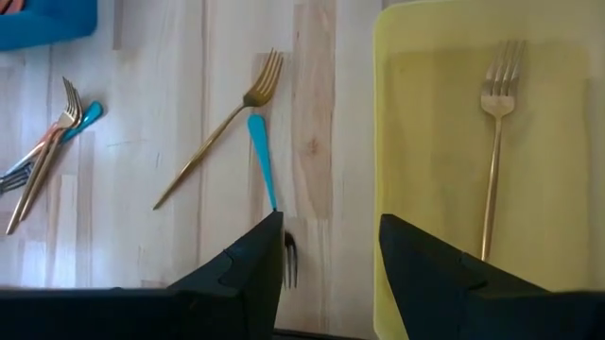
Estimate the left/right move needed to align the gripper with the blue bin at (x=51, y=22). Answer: Left: 281 mm
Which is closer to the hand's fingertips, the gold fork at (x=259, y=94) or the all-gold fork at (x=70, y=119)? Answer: The gold fork
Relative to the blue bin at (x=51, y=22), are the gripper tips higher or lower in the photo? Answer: Lower
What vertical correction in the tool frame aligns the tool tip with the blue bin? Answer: Up: 96 mm
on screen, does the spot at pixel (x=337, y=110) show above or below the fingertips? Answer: Above
